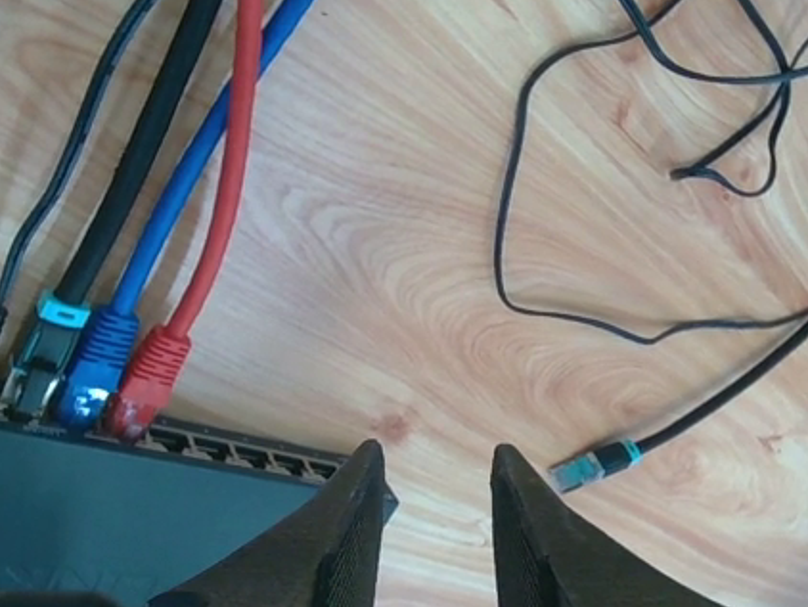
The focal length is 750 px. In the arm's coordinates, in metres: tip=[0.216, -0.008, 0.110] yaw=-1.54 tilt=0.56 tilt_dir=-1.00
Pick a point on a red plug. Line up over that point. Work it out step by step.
Red plug: at (157, 360)
Going straight down, the gripper lands at: (276, 249)
Error right in the picture ≈ -0.042 m
Error up in the picture ≈ -0.018 m
Picture right, in the arm's axes = (cos(yaw), sin(yaw)) = (cos(-1.54), sin(-1.54)) = (0.031, -1.000)
Picture up, in the arm's axes = (-sin(yaw), cos(yaw)) = (1.000, 0.031)
Move = error right · picture right + error up · picture up = -0.042 · (0.031, -1.000) + (-0.018) · (1.000, 0.031) = (-0.019, 0.041) m
New position = tip + move = (0.216, -0.008) + (-0.019, 0.041) = (0.197, 0.033) m
Length of the move = √((-0.019)² + 0.041²) = 0.045 m
Lined up before the move (within 0.02 m)? 0.045 ≥ 0.02, so no
